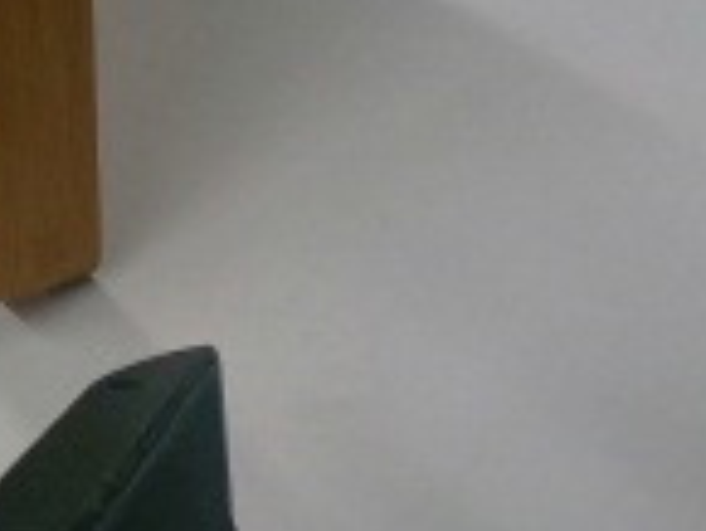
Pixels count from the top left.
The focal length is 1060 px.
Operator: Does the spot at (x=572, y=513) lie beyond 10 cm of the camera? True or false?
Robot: true
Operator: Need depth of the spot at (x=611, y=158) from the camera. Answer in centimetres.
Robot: roughly 19.1 cm
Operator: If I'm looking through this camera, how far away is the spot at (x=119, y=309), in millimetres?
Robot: roughly 191 mm
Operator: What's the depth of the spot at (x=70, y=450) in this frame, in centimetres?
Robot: roughly 8.1 cm
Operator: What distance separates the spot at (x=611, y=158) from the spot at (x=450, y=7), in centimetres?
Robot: roughly 5.5 cm
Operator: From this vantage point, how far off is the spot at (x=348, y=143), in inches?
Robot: roughly 8.1 in
